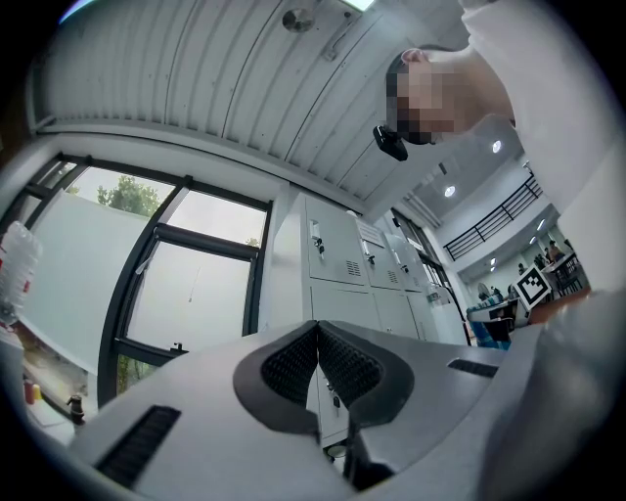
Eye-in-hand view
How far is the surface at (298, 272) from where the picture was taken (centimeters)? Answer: 46.2 centimeters
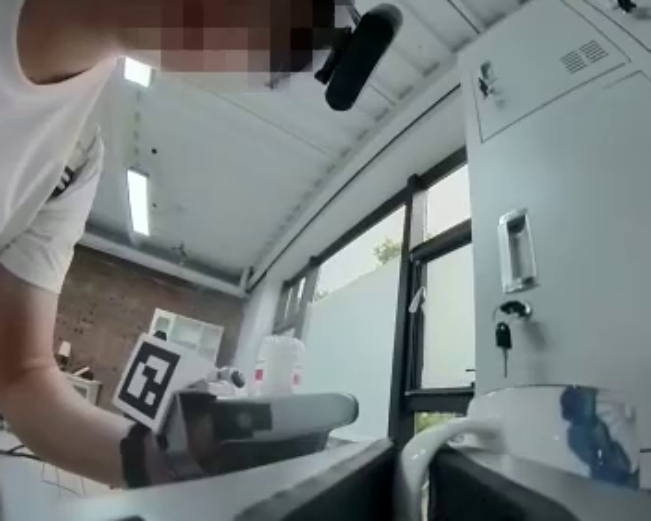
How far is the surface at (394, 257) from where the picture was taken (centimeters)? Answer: 188.2 centimeters
